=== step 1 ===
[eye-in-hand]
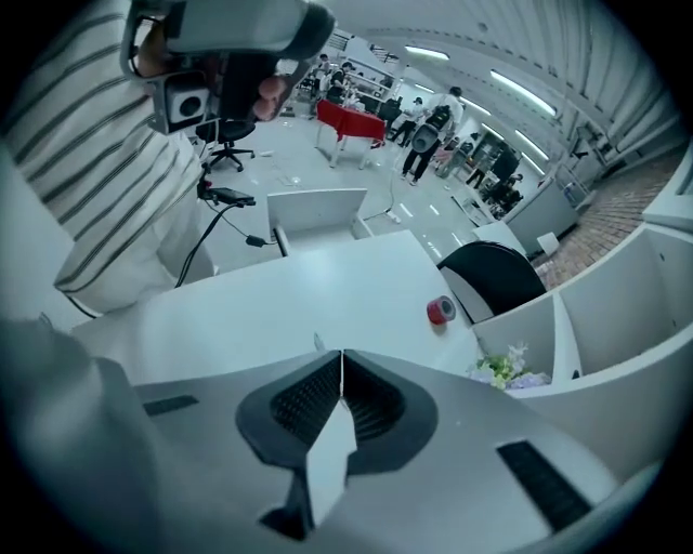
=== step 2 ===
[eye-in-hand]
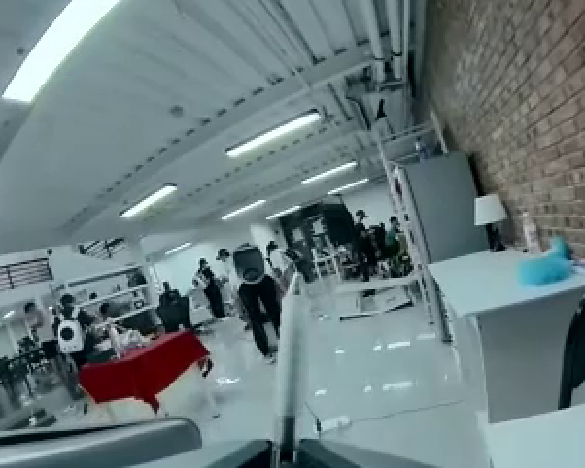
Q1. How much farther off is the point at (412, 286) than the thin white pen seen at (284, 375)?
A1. Around 340cm

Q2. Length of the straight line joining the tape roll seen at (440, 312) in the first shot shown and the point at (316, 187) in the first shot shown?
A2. Around 177cm

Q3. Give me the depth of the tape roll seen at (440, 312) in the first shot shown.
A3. Around 34cm

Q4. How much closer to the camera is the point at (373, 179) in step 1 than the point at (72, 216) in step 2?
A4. 180cm

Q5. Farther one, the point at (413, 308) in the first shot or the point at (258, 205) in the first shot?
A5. The point at (258, 205) in the first shot

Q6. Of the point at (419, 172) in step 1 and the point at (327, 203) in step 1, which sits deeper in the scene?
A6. The point at (419, 172) in step 1

